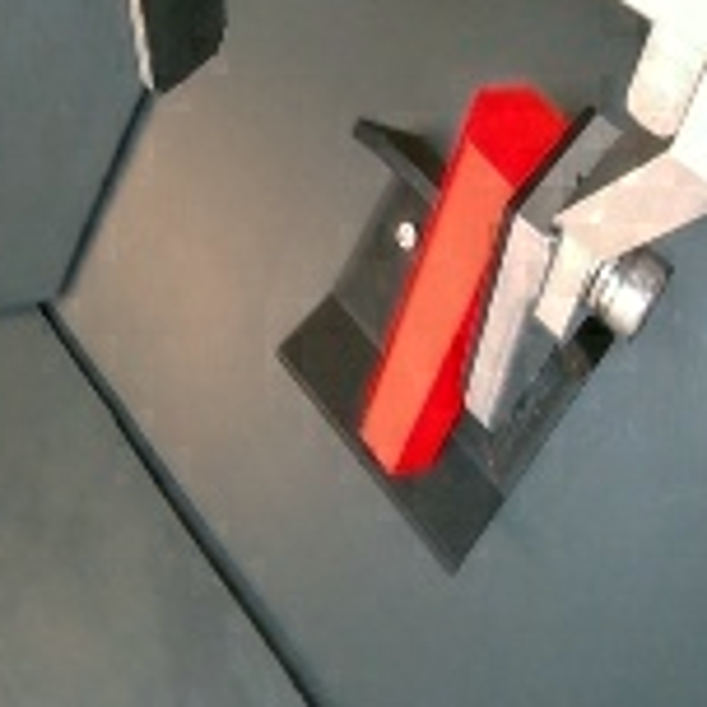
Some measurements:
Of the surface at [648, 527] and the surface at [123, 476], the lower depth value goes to the surface at [648, 527].
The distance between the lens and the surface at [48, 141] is 16.9 inches.
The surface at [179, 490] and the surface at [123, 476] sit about 1.4 inches from each other.
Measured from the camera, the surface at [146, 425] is 18.1 inches away.
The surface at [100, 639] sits 16.3 inches from the camera.
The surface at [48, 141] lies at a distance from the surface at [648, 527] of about 14.5 inches.
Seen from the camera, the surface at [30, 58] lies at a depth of 16.0 inches.
